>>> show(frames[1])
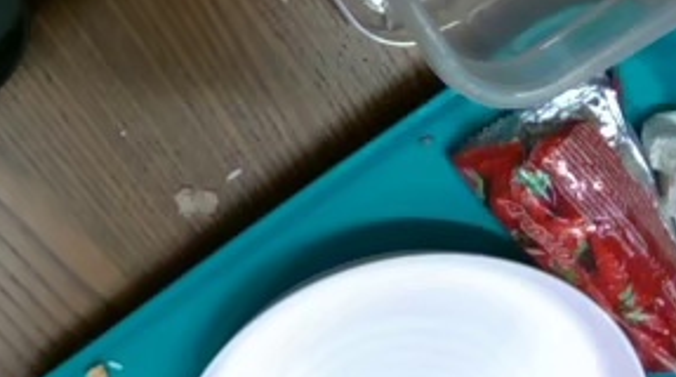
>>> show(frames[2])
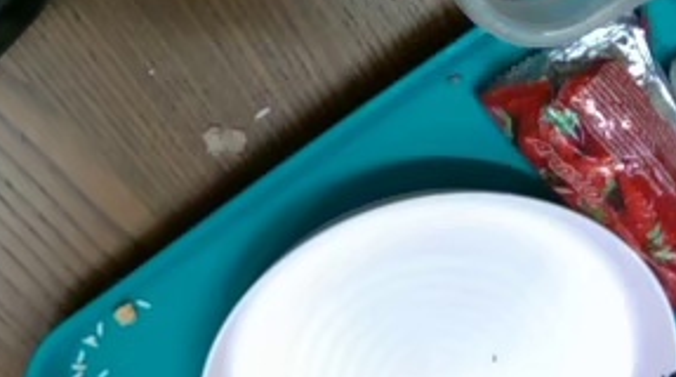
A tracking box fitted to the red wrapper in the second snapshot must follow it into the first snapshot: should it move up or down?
down
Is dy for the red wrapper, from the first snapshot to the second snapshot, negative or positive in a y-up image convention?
positive
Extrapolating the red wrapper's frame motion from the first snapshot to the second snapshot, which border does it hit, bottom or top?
top
